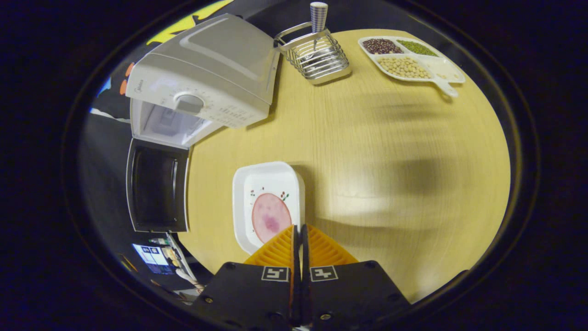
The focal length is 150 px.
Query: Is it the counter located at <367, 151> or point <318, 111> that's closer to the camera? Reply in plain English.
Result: Looking at the counter located at <367, 151> and point <318, 111>, what sits nearer the lens is the counter located at <367, 151>.
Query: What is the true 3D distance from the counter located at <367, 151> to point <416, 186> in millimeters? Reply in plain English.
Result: The segment joining the counter located at <367, 151> and point <416, 186> has a length of 73 mm.
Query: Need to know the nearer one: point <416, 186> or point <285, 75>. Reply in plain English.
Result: For point <416, 186> versus point <285, 75>, closer to the camera is point <416, 186>.
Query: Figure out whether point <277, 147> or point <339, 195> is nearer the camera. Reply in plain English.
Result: Checking point <339, 195> against point <277, 147>, the one with less depth is point <339, 195>.
